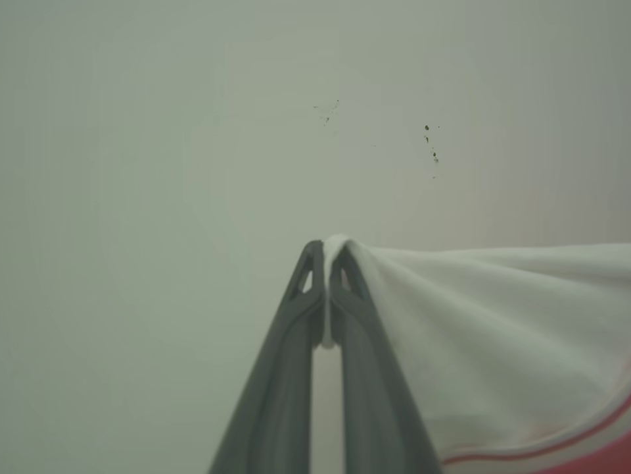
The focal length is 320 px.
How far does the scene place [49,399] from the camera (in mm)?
330

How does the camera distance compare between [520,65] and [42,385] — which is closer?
[42,385]

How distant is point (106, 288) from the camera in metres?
0.387

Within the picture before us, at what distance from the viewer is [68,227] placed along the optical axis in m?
0.407

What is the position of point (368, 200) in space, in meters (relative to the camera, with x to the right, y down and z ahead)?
(0.067, -0.047, 0.402)

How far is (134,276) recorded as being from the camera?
39.2 centimetres

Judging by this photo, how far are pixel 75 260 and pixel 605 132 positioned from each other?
2.259 feet

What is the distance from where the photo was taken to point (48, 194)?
1.367 ft

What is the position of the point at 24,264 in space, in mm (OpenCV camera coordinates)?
(-347, 33, 398)

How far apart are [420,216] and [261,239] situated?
0.199m

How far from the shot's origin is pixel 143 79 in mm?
436

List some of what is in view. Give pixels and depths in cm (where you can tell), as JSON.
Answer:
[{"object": "pale wall", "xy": [181, 132], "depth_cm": 42.1}, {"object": "white sleeve", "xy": [510, 343]}]

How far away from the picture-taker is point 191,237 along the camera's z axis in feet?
1.324

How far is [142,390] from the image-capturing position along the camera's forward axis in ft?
1.057

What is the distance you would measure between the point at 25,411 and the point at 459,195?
0.530 metres

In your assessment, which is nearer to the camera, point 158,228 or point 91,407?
point 91,407

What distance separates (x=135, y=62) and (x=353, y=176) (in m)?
0.340
